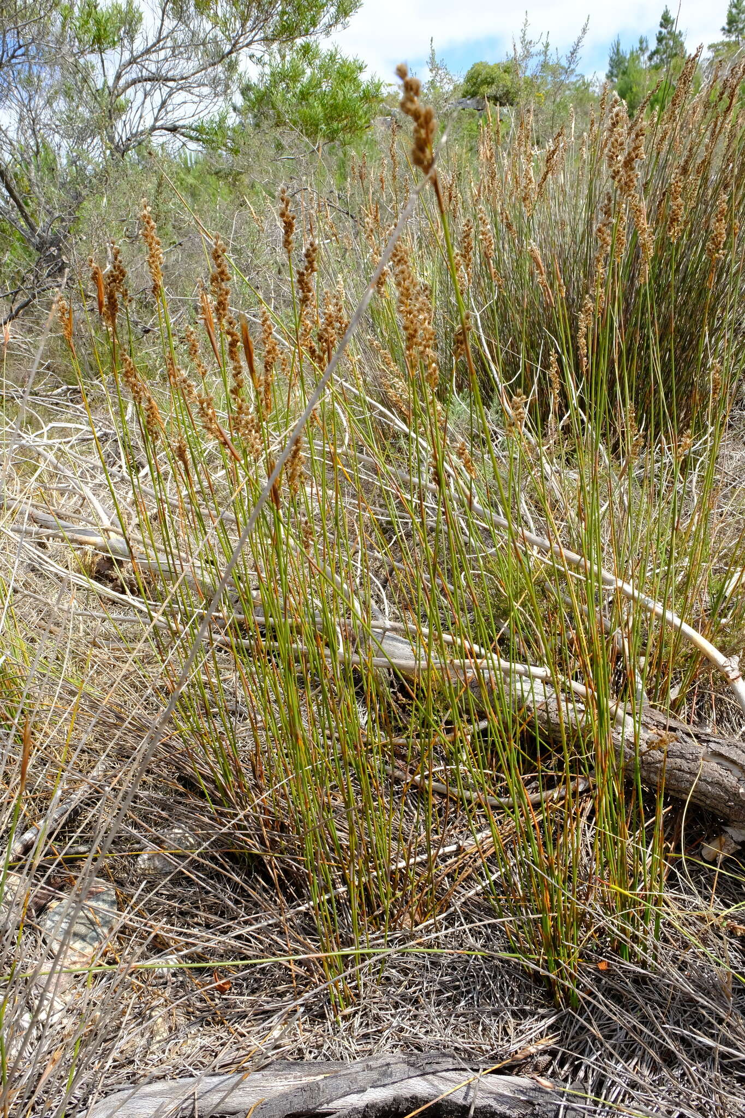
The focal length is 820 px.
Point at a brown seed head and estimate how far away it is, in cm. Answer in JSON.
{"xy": [419, 121], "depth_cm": 44.3}
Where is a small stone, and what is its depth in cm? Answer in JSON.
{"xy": [81, 925], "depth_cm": 92.0}
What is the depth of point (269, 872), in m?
0.91
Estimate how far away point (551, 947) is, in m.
0.78
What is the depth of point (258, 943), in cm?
87.1
